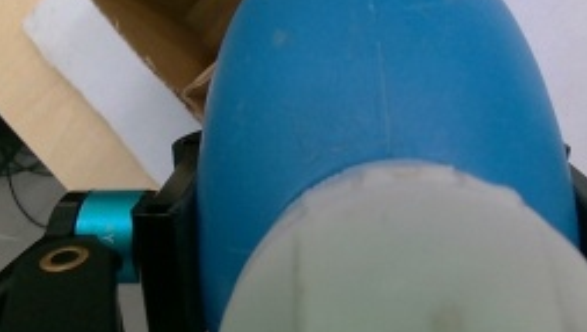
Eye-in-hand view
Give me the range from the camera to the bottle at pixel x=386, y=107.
3.3 in
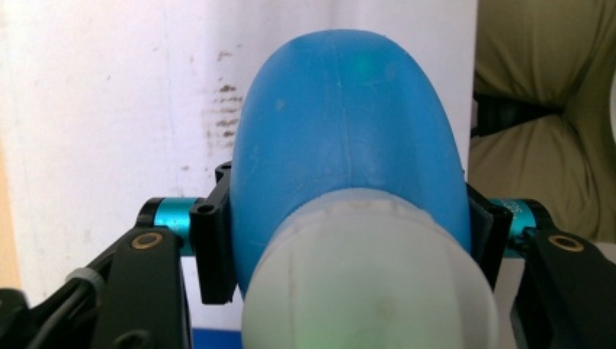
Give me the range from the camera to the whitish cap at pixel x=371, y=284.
2.3 in
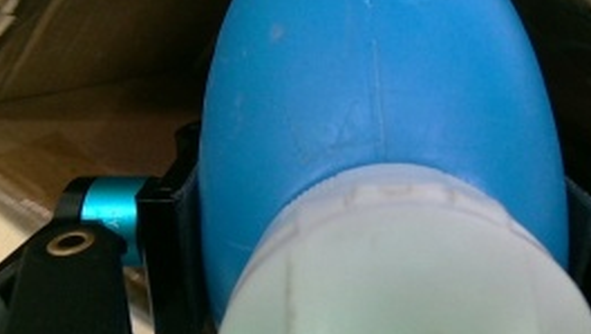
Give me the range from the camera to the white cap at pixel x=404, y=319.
2.1 in
